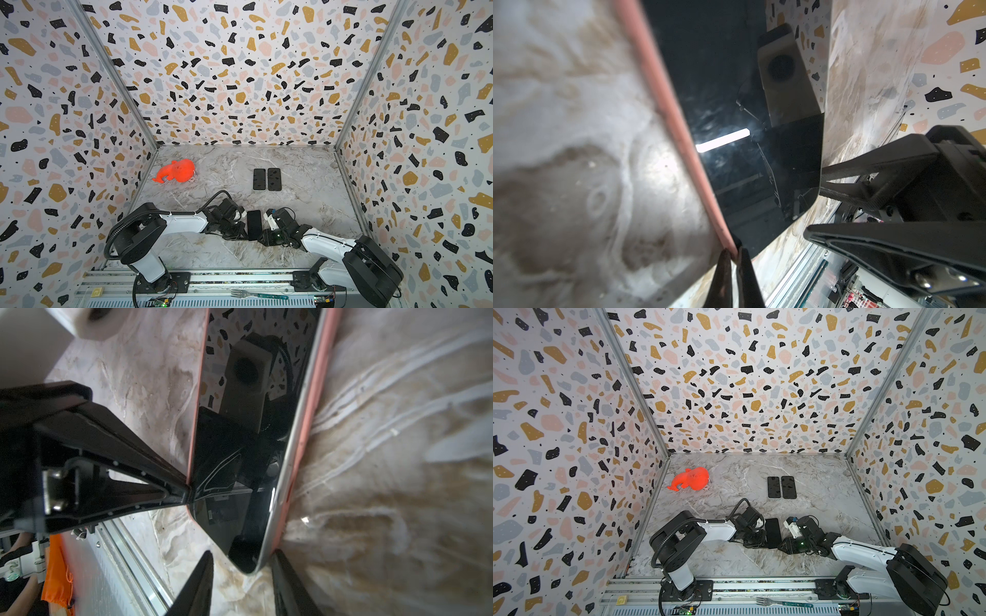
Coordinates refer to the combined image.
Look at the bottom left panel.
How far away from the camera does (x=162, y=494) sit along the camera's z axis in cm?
12.1

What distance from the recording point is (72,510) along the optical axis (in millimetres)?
101

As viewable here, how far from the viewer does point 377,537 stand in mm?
69

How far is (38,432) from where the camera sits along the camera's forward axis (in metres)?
0.076

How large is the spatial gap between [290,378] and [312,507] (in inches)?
2.23

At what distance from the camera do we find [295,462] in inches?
3.17

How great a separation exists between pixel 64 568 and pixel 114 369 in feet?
2.084

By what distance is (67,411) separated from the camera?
92 mm

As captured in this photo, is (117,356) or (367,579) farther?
(117,356)

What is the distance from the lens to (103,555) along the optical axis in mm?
293

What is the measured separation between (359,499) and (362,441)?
0.022 metres

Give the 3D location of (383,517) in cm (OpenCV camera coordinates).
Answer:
(5.5, 2.1, 6.8)

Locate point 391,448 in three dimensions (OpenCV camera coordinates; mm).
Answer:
(55, -4, 65)

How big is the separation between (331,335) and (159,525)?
0.633 ft

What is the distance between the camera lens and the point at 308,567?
0.087 m

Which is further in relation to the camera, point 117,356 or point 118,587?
point 118,587
